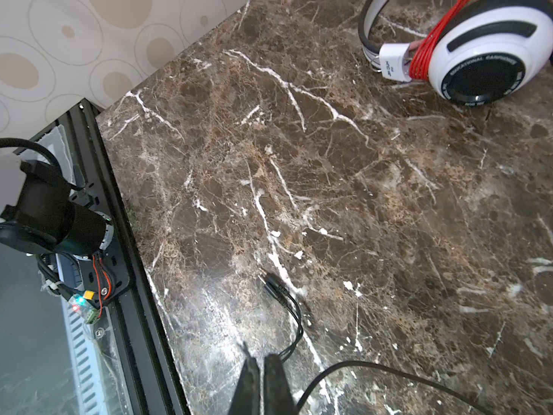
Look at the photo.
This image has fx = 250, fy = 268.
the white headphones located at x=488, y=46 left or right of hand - right
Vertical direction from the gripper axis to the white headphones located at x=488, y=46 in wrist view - up
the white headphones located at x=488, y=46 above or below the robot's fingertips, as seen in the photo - above
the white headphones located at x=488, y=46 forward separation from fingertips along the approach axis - 8 inches
